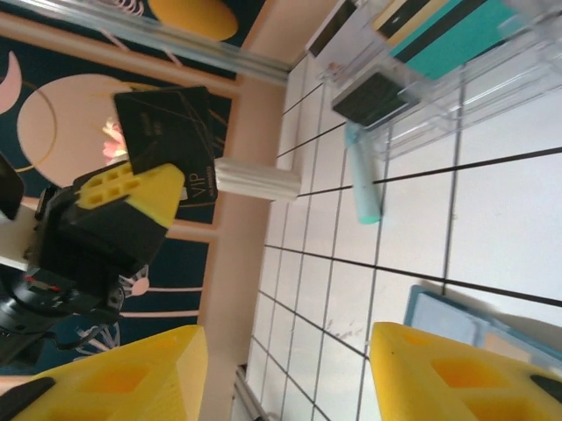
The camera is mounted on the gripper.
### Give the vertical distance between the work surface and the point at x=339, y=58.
0.088 m

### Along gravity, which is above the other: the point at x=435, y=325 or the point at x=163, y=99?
the point at x=163, y=99

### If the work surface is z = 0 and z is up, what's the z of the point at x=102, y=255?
0.271 m

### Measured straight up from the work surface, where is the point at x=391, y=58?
0.071 m

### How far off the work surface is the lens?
0.244 m

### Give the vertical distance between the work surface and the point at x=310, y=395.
0.000 m

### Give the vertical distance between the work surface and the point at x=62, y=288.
0.287 m

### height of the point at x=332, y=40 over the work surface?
0.102 m

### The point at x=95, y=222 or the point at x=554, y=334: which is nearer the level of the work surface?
the point at x=554, y=334

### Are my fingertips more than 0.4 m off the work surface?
no

